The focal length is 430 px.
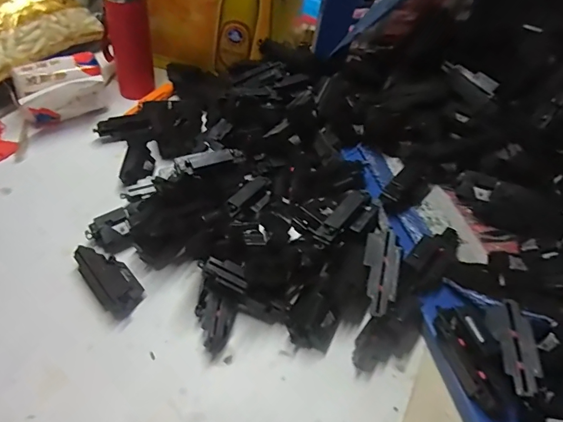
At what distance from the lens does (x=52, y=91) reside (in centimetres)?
60.1

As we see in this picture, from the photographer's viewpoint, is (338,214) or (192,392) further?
(338,214)

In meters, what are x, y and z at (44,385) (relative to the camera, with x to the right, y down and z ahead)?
(-0.234, 0.171, 0.415)

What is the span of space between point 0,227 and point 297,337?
40.0 cm

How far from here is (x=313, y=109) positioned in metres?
0.64

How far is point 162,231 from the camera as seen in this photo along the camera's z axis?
48.4 centimetres

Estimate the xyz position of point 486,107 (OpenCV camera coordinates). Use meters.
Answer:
(0.301, -0.156, 0.668)

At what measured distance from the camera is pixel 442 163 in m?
0.61

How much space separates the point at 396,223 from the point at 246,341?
9.50 inches

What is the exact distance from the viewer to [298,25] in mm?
950

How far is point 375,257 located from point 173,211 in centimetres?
23.1

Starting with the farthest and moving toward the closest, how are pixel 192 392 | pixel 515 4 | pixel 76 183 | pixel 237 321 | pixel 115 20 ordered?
pixel 515 4, pixel 115 20, pixel 76 183, pixel 237 321, pixel 192 392

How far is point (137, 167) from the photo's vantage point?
1.927 feet

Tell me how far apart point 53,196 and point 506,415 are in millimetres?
576

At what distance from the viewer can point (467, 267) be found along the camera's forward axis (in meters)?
0.52

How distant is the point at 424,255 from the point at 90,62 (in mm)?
571

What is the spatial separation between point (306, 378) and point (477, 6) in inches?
26.11

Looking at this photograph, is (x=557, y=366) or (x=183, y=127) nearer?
(x=557, y=366)

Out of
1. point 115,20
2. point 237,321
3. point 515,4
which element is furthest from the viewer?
point 515,4

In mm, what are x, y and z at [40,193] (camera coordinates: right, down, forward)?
(-341, -25, 572)

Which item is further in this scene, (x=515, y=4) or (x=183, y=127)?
(x=515, y=4)

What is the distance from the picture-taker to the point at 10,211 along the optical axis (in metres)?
0.54

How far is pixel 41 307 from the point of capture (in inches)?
18.43
